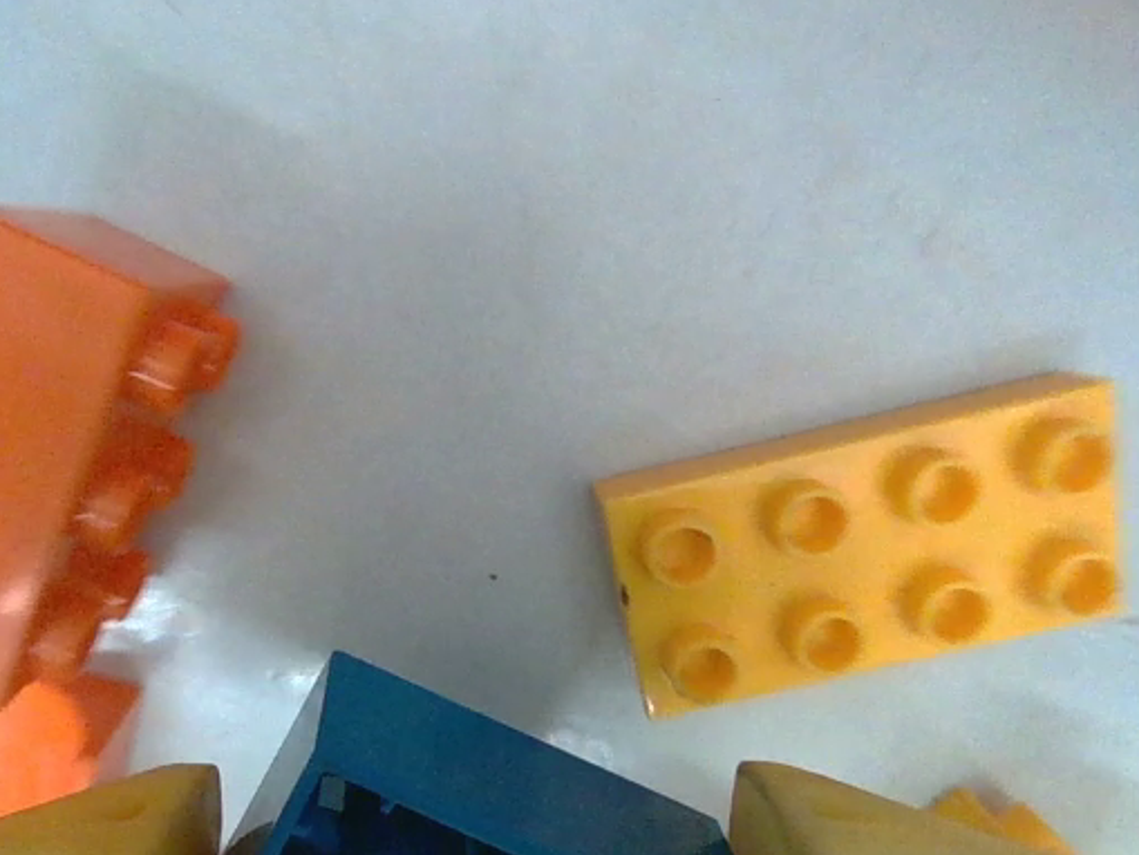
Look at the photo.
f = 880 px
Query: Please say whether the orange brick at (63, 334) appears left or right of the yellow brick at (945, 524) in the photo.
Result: left
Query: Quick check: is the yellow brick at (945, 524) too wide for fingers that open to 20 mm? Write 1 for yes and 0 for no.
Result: 1
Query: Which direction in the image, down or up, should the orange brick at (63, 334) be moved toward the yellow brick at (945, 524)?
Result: down
